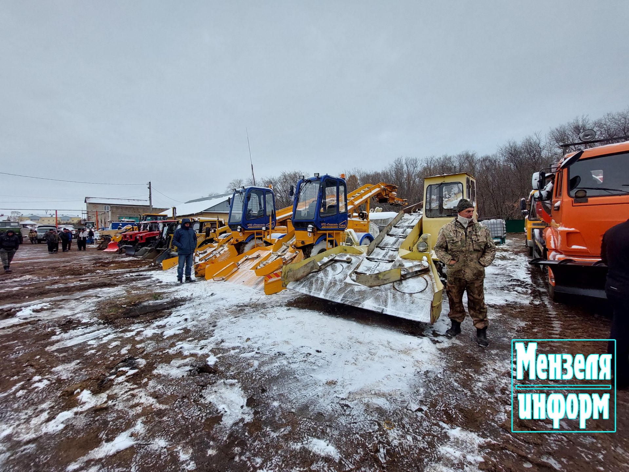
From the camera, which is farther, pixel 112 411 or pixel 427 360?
pixel 427 360

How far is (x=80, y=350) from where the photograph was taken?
3.51m

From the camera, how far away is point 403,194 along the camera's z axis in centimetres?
3331

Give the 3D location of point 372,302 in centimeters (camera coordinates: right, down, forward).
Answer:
(84, 96, 391)

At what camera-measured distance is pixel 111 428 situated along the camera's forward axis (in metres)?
2.17

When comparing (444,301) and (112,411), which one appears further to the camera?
(444,301)

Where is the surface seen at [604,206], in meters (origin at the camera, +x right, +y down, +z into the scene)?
(4.22, -0.43, 3.95)

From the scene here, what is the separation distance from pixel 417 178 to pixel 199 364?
36.1 m

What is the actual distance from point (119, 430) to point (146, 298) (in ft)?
14.0

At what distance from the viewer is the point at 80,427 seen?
218 centimetres

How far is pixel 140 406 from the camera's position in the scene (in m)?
2.42

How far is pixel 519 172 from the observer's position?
2864 centimetres

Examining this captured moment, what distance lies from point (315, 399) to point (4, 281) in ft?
36.7

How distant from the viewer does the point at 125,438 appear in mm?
2068

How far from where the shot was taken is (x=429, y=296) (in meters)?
3.65

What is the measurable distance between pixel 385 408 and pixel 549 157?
35.7 metres

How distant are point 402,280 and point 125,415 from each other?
11.6 feet

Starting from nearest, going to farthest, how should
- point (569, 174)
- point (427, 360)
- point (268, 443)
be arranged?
point (268, 443) < point (427, 360) < point (569, 174)

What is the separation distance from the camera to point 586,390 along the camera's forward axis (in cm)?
252

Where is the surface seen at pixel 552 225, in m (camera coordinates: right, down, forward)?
(4.46, -0.20, 5.09)

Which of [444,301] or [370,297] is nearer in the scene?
[370,297]

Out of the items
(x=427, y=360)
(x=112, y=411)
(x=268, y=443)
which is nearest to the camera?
(x=268, y=443)

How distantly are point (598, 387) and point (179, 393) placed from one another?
3962 mm
